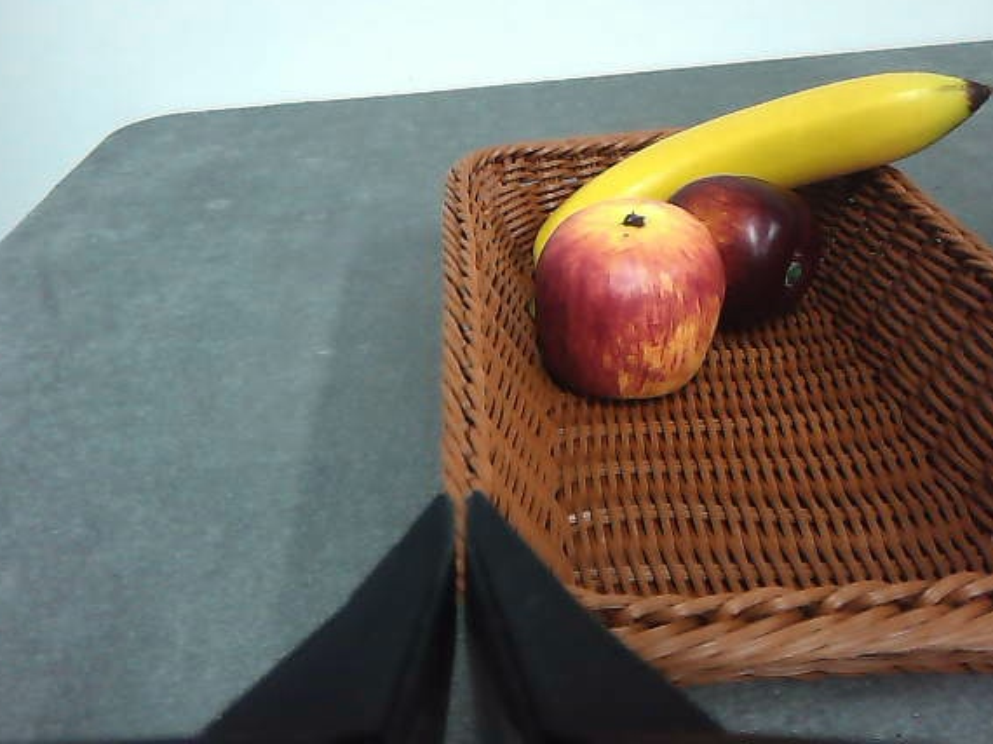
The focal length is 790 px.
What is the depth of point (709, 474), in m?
0.277
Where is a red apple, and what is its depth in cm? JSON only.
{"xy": [628, 277], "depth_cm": 27.3}
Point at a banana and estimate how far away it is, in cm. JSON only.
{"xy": [859, 124], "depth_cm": 32.8}
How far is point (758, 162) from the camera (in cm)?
34.7
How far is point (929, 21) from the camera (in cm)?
69.5
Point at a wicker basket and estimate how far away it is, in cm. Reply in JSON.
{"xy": [790, 516], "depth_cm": 25.8}
